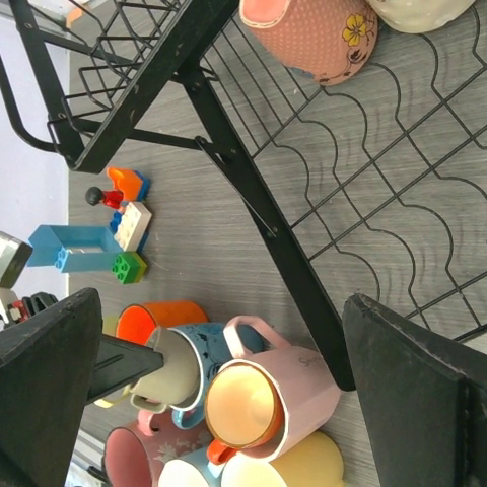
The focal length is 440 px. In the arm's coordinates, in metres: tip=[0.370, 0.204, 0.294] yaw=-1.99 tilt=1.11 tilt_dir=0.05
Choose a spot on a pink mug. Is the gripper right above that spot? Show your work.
Pink mug: at (293, 367)
Spot straight below the gripper: (447, 284)
Error right in the picture ≈ -0.110 m
Error up in the picture ≈ -0.071 m
Picture right, in the arm's axes = (cos(yaw), sin(yaw)) = (cos(-1.99), sin(-1.99)) = (-0.407, -0.913)
Picture up, in the arm's axes = (-sin(yaw), cos(yaw)) = (0.913, -0.407)
Move = error right · picture right + error up · picture up = -0.110 · (-0.407, -0.913) + (-0.071) · (0.913, -0.407) = (-0.020, 0.129) m
Target = tip + move = (0.370, 0.204) + (-0.020, 0.129) = (0.350, 0.333) m
Length of the move = √((-0.020)² + 0.129²) = 0.131 m
Lined up (within 0.02 m)? 0.131 ≥ 0.02, so no
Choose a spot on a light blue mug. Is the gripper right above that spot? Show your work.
Light blue mug: at (204, 334)
Spot straight below the gripper: (447, 284)
Error right in the picture ≈ -0.199 m
Error up in the picture ≈ -0.049 m
Picture right, in the arm's axes = (cos(yaw), sin(yaw)) = (cos(-1.99), sin(-1.99)) = (-0.407, -0.913)
Picture up, in the arm's axes = (-sin(yaw), cos(yaw)) = (0.913, -0.407)
Move = error right · picture right + error up · picture up = -0.199 · (-0.407, -0.913) + (-0.049) · (0.913, -0.407) = (0.036, 0.202) m
Target = tip + move = (0.370, 0.204) + (0.036, 0.202) = (0.406, 0.406) m
Length of the move = √(0.036² + 0.202²) = 0.205 m
Lined up (within 0.02 m)? 0.205 ≥ 0.02, so no
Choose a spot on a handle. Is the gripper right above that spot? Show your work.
Handle: at (255, 322)
Spot straight below the gripper: (447, 284)
Error right in the picture ≈ -0.156 m
Error up in the picture ≈ -0.037 m
Picture right, in the arm's axes = (cos(yaw), sin(yaw)) = (cos(-1.99), sin(-1.99)) = (-0.407, -0.913)
Picture up, in the arm's axes = (-sin(yaw), cos(yaw)) = (0.913, -0.407)
Move = error right · picture right + error up · picture up = -0.156 · (-0.407, -0.913) + (-0.037) · (0.913, -0.407) = (0.030, 0.157) m
Target = tip + move = (0.370, 0.204) + (0.030, 0.157) = (0.400, 0.361) m
Length of the move = √(0.030² + 0.157²) = 0.160 m
Lined up (within 0.02 m)? 0.160 ≥ 0.02, so no
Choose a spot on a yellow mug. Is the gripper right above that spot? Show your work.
Yellow mug: at (308, 467)
Spot straight below the gripper: (447, 284)
Error right in the picture ≈ -0.107 m
Error up in the picture ≈ -0.160 m
Picture right, in the arm's axes = (cos(yaw), sin(yaw)) = (cos(-1.99), sin(-1.99)) = (-0.407, -0.913)
Picture up, in the arm's axes = (-sin(yaw), cos(yaw)) = (0.913, -0.407)
Move = error right · picture right + error up · picture up = -0.107 · (-0.407, -0.913) + (-0.160) · (0.913, -0.407) = (-0.103, 0.163) m
Target = tip + move = (0.370, 0.204) + (-0.103, 0.163) = (0.267, 0.367) m
Length of the move = √((-0.103)² + 0.163²) = 0.193 m
Lined up (within 0.02 m)? 0.193 ≥ 0.02, so no
